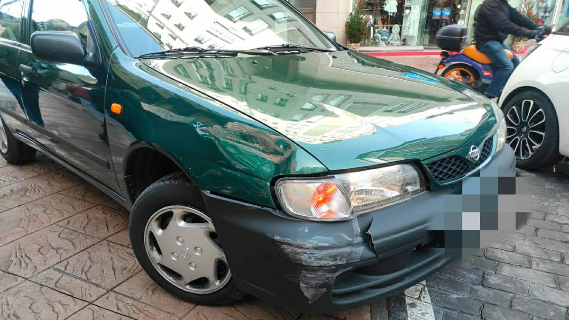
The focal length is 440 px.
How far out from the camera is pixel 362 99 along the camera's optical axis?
2.09 m

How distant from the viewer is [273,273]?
68.6 inches

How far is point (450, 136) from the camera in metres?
1.96

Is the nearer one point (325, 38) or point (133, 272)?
point (133, 272)

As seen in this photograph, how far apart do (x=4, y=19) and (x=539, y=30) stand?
593cm

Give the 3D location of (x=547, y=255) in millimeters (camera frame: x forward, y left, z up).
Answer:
(2758, -1665, -606)

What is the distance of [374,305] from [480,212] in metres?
0.75

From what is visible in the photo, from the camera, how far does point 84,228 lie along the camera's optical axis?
10.3 feet

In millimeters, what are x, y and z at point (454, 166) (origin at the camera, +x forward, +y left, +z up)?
(1971, -770, -28)

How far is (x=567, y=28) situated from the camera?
4.05 meters

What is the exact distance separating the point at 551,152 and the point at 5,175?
198 inches

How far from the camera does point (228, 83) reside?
213 cm

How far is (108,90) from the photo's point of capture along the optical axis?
2355mm

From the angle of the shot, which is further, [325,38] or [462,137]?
[325,38]

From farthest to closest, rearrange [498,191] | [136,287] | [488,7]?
[488,7] → [136,287] → [498,191]

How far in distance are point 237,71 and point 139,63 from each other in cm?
52

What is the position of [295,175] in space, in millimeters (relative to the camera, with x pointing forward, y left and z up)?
(1670, -43, -60)

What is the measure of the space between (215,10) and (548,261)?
263cm

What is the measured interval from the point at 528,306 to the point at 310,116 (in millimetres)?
1556

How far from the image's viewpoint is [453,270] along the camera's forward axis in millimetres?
2578

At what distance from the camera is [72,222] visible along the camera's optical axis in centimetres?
322

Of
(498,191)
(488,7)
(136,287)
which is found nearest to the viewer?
(498,191)

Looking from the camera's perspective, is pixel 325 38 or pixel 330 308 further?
pixel 325 38
